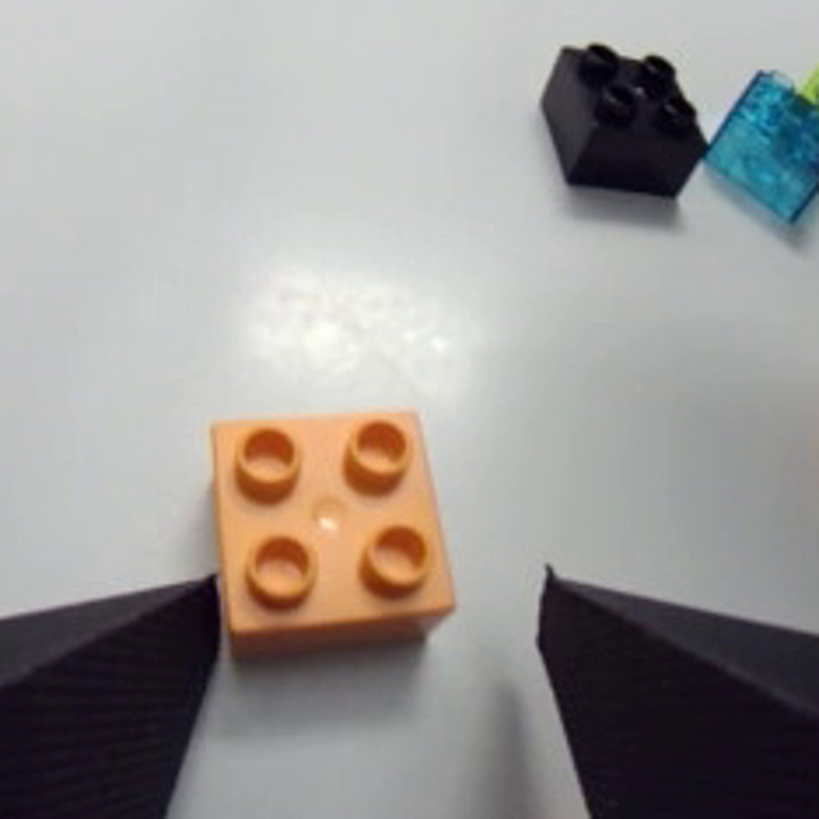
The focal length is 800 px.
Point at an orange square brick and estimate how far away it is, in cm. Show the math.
Position in the image: (334, 530)
Endpoints: (220, 542), (439, 518)
Size in pixels = √((439 - 220)² + (542 - 518)²) = 220 px
True size ≈ 3.1 cm
Distance from the camera = focal length · true size / size in pixels = 800 · 3.1 / 220 = 11.3 cm
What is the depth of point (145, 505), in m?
0.125
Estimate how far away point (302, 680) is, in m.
0.116
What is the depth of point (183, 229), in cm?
15.5
